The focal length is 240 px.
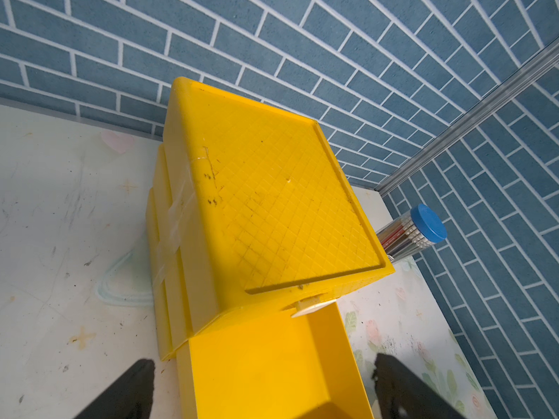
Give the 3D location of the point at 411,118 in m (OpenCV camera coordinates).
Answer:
(0.345, -0.221, 0.670)

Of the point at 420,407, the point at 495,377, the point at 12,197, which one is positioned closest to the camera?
the point at 420,407

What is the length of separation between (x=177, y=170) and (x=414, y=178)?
0.83 m

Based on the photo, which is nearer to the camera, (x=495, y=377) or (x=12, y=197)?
(x=12, y=197)

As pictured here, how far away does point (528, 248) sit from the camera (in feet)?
1.99

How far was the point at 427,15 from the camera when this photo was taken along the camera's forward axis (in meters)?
0.47

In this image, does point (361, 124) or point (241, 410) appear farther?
point (361, 124)

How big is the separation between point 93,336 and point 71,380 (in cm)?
4.2

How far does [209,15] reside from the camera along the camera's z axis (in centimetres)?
36.6

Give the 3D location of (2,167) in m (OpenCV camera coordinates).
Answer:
(-0.370, -0.054, 0.297)

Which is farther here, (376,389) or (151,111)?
(151,111)

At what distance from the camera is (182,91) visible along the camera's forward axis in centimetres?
21.4

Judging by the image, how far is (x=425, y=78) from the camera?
0.58 meters

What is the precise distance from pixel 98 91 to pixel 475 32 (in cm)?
71.4

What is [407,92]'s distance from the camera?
594 millimetres

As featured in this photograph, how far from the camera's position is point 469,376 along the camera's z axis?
23.79 inches

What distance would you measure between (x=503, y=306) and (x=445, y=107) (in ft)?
1.63

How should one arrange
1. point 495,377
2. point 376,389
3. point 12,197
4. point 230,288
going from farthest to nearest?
point 495,377, point 12,197, point 230,288, point 376,389

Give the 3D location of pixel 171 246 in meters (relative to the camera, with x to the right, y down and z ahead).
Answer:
(-0.105, 0.034, 0.222)

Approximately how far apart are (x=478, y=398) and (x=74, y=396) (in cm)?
81.7

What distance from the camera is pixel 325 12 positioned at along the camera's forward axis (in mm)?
410

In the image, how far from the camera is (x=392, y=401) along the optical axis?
0.08 metres

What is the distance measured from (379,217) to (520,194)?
1.044 feet
